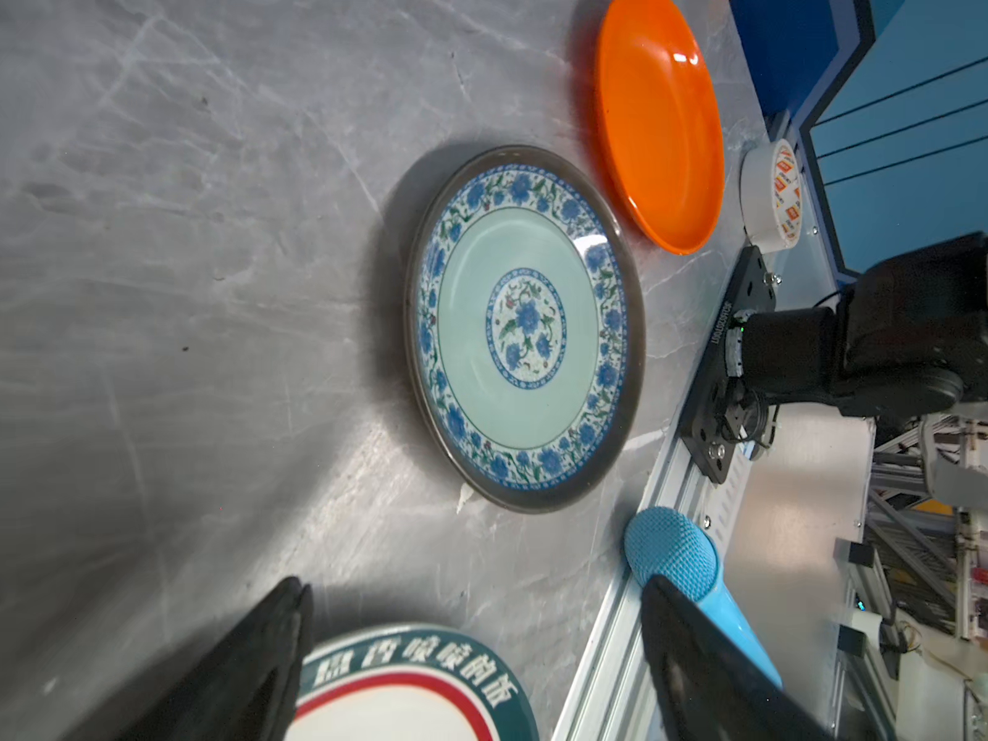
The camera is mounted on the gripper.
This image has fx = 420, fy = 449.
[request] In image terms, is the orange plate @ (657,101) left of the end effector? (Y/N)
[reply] N.
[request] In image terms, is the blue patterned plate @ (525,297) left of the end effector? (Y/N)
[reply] N.
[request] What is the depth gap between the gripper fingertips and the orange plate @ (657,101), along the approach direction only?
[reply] Approximately 0.261 meters.
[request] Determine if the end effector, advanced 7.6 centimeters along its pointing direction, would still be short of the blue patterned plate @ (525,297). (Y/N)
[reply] Y.
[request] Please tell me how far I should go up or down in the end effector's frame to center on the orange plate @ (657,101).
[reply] Up 0.110 meters.
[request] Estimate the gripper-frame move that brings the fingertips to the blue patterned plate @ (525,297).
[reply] Right 0.026 meters, up 0.024 meters and forward 0.132 meters.
